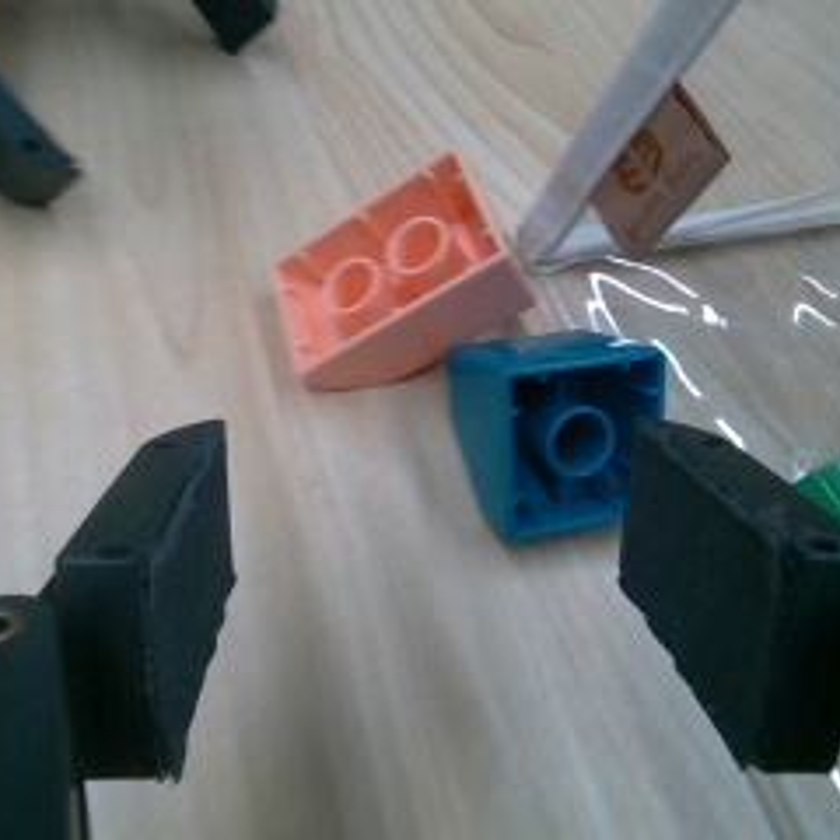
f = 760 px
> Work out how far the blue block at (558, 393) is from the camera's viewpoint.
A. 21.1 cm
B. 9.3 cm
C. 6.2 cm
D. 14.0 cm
D
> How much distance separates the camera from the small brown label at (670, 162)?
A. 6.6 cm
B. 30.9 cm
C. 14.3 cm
C
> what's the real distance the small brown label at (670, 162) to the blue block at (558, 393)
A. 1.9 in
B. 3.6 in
A
